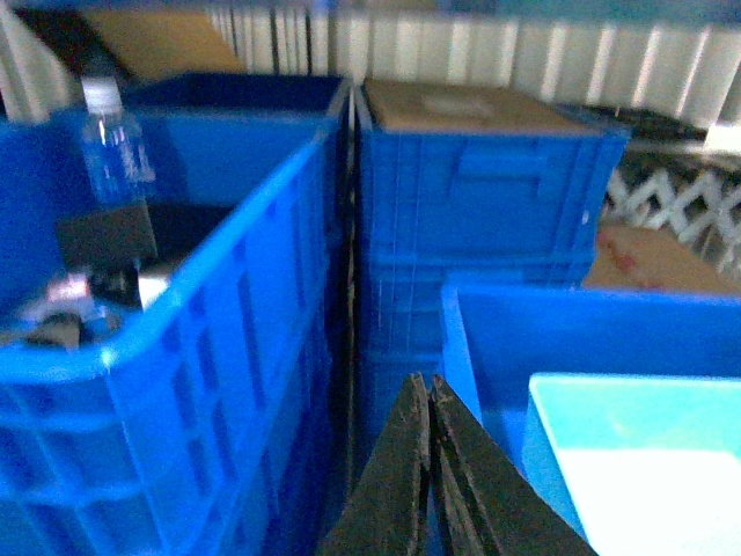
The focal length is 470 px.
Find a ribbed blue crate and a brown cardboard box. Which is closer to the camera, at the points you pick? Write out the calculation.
Ribbed blue crate: at (452, 196), depth: about 58.7 cm
Brown cardboard box: at (637, 260), depth: about 96.2 cm
Compare the depths: 58.7 < 96.2
Closer: ribbed blue crate
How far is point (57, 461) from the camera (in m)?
0.183
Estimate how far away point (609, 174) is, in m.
0.600
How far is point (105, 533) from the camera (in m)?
0.210
